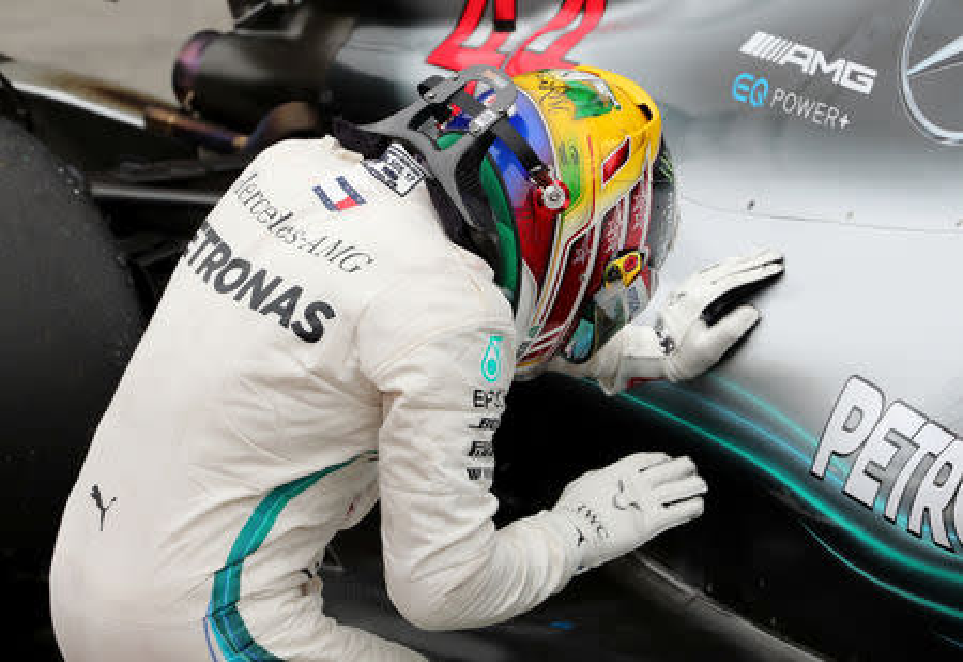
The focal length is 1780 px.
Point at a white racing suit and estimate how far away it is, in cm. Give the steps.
Position in the image: (300, 433)
Edge pixels: (172, 656), (424, 185)
Apparent span = √((424 − 172)² + (656 − 185)²) = 534 px
Actual span ≈ 49.1 cm
Depth = focal length × actual span ÷ apparent span = 1780 × 49.1 ÷ 534 = 163.7 cm
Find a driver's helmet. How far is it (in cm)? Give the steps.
Position in the image: (595, 217)
Edge pixels: (568, 358), (595, 69)
Apparent span = √((595 − 568)² + (358 − 69)²) = 290 px
Actual span ≈ 28.1 cm
Depth = focal length × actual span ÷ apparent span = 1780 × 28.1 ÷ 290 = 172.5 cm
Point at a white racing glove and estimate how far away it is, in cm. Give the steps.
Position in the image: (683, 326)
Edge pixels: (600, 382), (782, 264)
Apparent span = √((782 − 600)² + (382 − 264)²) = 217 px
Actual span ≈ 23.8 cm
Depth = focal length × actual span ÷ apparent span = 1780 × 23.8 ÷ 217 = 195.2 cm
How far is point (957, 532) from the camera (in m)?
1.704
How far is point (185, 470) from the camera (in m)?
1.641
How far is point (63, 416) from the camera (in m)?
2.066
